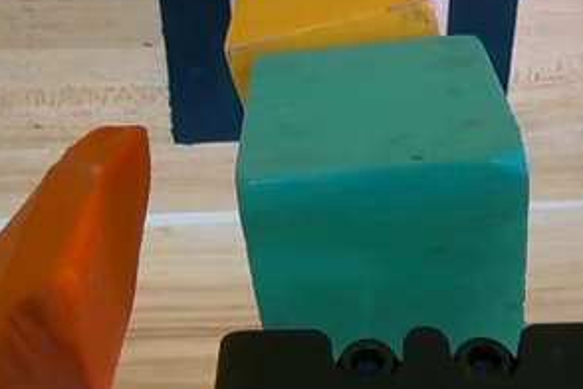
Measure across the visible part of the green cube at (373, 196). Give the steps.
True size ≈ 3.9 cm
Edge pixels: (239, 203), (529, 188)
Apparent size = √((529 − 239)² + (203 − 188)²) = 290 px
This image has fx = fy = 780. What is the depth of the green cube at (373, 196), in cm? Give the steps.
Depth = focal length × true size ÷ apparent size = 780 × 3.9 ÷ 290 = 10.5 cm
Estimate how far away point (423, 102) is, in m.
0.115
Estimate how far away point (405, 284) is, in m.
0.114
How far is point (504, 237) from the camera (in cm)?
11.0
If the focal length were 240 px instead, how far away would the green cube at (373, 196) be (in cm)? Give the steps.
Depth = focal length × true size ÷ apparent size = 240 × 3.9 ÷ 290 = 3.2 cm
